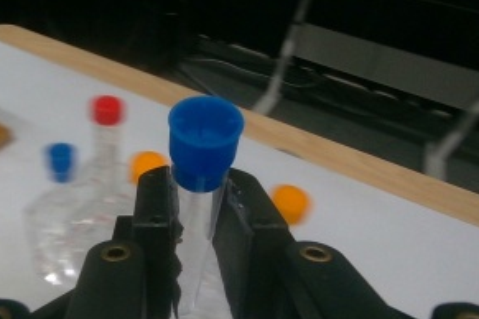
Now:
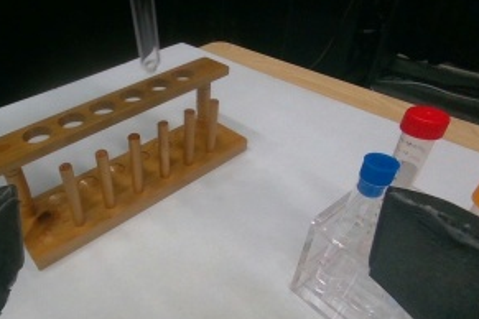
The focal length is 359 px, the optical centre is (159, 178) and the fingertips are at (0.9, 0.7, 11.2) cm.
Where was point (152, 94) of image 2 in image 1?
out of view
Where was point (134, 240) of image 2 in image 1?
out of view
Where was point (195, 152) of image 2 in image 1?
out of view
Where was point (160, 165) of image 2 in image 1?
out of view
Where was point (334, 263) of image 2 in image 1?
[57, 250]
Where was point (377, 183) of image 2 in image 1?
[58, 170]
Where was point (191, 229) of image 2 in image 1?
out of view
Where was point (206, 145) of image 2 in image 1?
out of view
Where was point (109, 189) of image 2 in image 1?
out of view
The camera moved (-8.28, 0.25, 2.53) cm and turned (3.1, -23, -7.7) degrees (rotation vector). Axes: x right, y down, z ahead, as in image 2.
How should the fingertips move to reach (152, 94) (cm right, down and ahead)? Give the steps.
In image 1: out of view, so can't triangulate
Depth ≈ 31.5 cm
Right of the camera = (x - centre x) * depth / focal length = (152 - 159) * 31.5 / 359 = -0.6 cm
Down from the camera = (y - centre y) * depth / focal length = (94 - 178) * 31.5 / 359 = -7.4 cm
From the fingertips = (right, down, depth) - fingertips = (-0.6, -7.4, 31.5) - (0.9, 0.7, 11.2) = (-1.5, -8.1, 20.3) cm
If I closed now, would that point be between the fingertips? no
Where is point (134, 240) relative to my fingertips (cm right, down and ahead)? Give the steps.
In image 1: out of view, so can't triangulate
Depth ≈ 30.0 cm
Right of the camera = (x - centre x) * depth / focal length = (134 - 159) * 30.0 / 359 = -2.1 cm
Down from the camera = (y - centre y) * depth / focal length = (240 - 178) * 30.0 / 359 = 5.2 cm
From the fingertips = (right, down, depth) - fingertips = (-2.1, 5.2, 30.0) - (0.9, 0.7, 11.2) = (-3.0, 4.5, 18.8) cm
If I closed now, would that point be between the fingertips? no
